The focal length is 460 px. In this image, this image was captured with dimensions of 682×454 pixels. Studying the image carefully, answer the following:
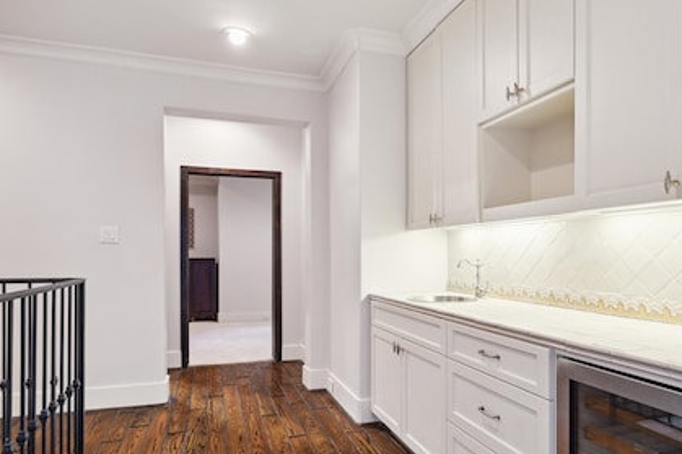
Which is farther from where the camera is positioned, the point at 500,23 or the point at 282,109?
the point at 282,109

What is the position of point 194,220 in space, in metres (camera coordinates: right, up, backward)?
(-2.51, 0.10, -7.94)

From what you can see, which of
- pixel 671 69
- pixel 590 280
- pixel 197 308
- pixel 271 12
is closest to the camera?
pixel 671 69

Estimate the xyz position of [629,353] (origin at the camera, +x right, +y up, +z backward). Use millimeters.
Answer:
(764, -337, -1191)

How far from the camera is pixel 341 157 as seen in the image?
11.3 feet

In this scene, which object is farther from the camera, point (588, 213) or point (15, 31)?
point (15, 31)

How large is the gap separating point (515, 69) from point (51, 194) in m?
3.09

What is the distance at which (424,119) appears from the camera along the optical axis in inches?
114

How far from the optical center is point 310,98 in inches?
152

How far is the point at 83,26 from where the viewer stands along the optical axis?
119 inches

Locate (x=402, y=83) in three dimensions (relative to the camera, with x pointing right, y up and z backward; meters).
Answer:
(0.43, 0.97, -3.17)

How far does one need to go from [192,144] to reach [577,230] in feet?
11.5

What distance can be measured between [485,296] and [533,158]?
2.80 feet

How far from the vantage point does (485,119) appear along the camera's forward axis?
88.9 inches

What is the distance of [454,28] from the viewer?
2.55 metres

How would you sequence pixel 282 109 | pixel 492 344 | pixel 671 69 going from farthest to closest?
1. pixel 282 109
2. pixel 492 344
3. pixel 671 69

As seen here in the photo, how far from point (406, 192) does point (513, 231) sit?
81cm

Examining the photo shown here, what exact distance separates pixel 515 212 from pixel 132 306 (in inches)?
107

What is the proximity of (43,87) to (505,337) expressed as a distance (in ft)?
11.2

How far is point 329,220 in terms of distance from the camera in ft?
12.3

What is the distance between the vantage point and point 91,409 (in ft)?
10.6

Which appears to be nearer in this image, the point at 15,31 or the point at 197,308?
the point at 15,31

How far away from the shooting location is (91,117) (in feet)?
11.0
